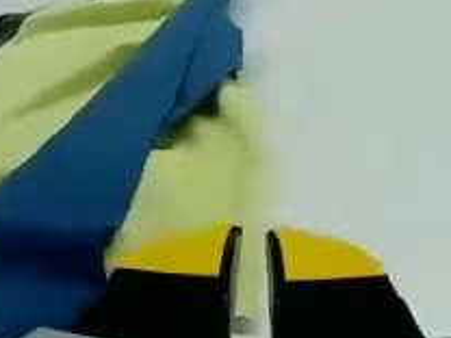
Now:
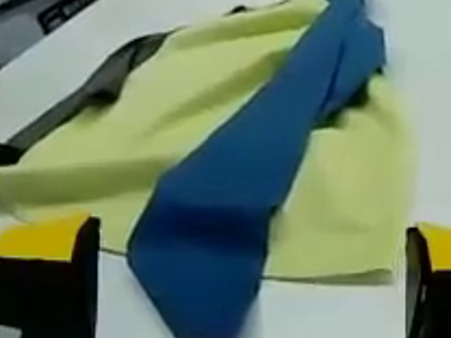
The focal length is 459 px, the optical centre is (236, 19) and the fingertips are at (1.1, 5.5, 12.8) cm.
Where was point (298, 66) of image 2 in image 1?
[148, 62]
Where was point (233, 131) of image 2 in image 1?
[76, 130]
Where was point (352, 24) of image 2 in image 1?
[210, 21]
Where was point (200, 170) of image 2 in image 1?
[37, 177]
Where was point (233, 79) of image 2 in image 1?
[85, 70]
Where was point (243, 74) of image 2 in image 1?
[96, 66]
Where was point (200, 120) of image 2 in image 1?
[48, 114]
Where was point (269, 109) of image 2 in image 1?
[115, 109]
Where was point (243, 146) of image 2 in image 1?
[86, 147]
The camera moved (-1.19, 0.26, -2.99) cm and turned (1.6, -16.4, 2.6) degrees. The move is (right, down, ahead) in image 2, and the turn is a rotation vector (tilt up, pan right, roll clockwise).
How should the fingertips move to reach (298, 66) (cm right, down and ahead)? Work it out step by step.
In image 1: (148, 62)
Lens distortion: too large to triangulate
Depth ≈ 33.2 cm
Right of the camera = (x - centre x) × depth / focal length = (298 - 236) × 33.2 / 459 = 4.5 cm
Down from the camera = (y - centre y) × depth / focal length = (66 - 19) × 33.2 / 459 = 3.4 cm
From the fingertips = (right, down, depth) - fingertips = (4.5, 3.4, 33.2) - (1.1, 5.5, 12.8) = (3.4, -2.1, 20.4) cm
If I closed now, would that point be between the fingertips? no
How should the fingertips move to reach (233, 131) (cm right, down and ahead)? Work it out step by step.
In image 1: (76, 130)
Lens distortion: too large to triangulate
Depth ≈ 28.6 cm
Right of the camera = (x - centre x) × depth / focal length = (233 - 236) × 28.6 / 459 = -0.2 cm
Down from the camera = (y - centre y) × depth / focal length = (131 - 19) × 28.6 / 459 = 7.0 cm
From the fingertips = (right, down, depth) - fingertips = (-0.2, 7.0, 28.6) - (1.1, 5.5, 12.8) = (-1.3, 1.5, 15.8) cm
If I closed now, would that point be between the fingertips? no
